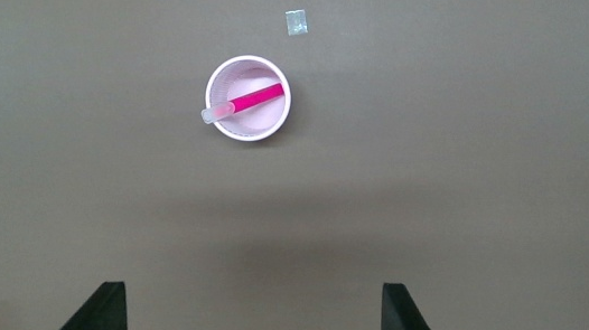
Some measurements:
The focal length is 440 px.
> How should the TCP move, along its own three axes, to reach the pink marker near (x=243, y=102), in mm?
Left by 34 millimeters, then up by 64 millimeters, then forward by 323 millimeters.
